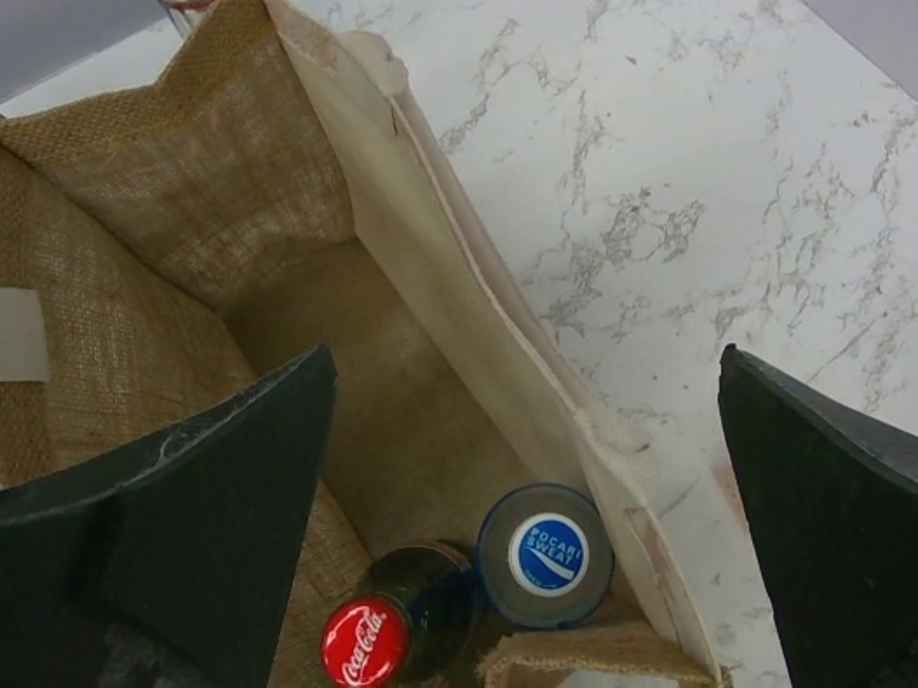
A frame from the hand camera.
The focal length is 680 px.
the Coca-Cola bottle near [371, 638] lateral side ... left
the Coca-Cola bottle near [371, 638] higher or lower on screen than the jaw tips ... lower
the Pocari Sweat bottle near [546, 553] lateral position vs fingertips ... 0.7 cm right
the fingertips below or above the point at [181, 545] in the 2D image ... above
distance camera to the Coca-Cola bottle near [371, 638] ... 20.9 cm
